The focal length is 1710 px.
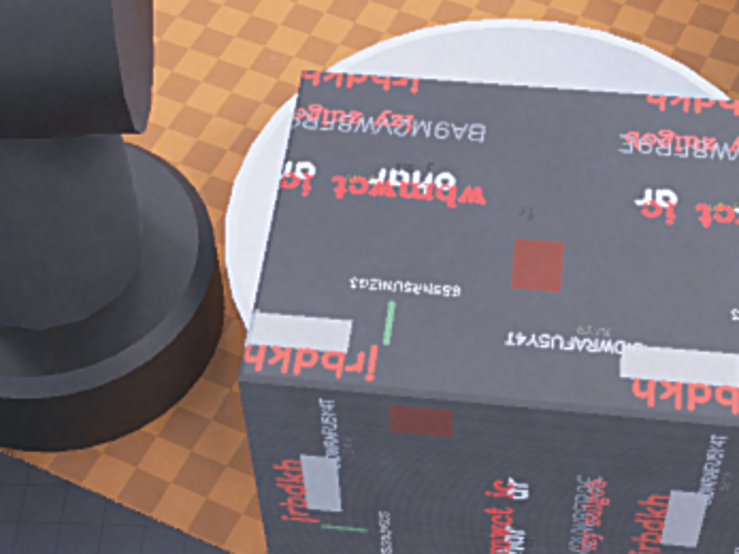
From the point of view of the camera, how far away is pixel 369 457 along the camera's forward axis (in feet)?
0.79

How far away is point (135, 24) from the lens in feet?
1.26

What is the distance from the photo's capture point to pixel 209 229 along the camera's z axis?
46.8 cm

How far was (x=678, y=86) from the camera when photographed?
477 millimetres

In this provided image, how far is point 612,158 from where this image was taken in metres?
0.25

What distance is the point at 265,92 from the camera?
54.1cm

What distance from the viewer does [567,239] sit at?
0.790 feet
